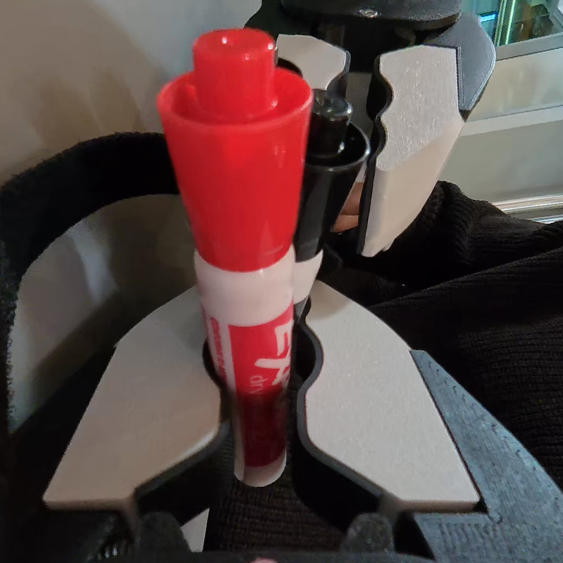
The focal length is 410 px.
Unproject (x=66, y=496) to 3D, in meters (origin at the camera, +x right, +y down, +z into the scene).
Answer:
(-0.034, 0.034, 0.061)

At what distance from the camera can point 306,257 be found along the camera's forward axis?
3.34 inches

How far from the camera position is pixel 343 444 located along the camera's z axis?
71 millimetres

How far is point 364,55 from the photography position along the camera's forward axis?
172mm

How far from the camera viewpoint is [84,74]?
0.12 metres

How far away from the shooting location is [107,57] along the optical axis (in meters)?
0.13

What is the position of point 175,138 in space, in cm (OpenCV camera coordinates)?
(-1.3, -1.7, 5.0)

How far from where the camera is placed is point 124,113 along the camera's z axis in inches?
5.33

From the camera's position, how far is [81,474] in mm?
64

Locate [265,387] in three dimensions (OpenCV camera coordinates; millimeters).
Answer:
(-4, 22, 84)

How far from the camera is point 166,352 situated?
9.1 cm

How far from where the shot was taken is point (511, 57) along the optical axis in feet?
11.79
